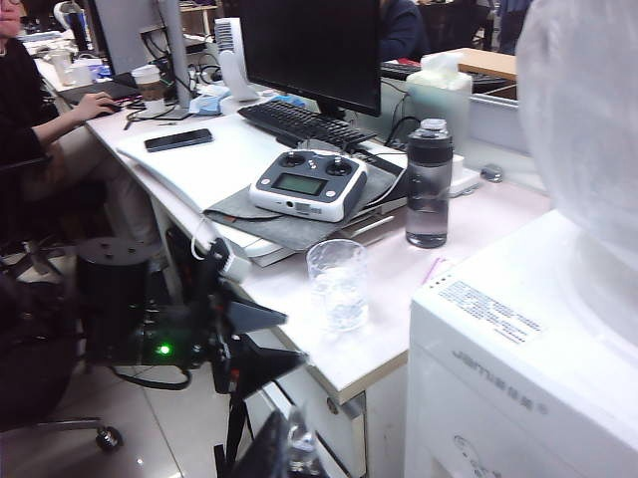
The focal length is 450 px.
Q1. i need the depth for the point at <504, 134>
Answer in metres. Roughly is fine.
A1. 0.93 m.

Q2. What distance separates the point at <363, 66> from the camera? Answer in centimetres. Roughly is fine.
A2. 90 cm.

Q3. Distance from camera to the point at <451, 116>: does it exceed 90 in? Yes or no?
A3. No.

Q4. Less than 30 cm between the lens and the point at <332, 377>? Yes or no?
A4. No.

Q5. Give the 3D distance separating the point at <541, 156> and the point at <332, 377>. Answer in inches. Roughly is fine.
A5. 14 in.

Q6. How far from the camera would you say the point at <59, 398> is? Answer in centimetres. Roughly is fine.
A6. 104 cm.

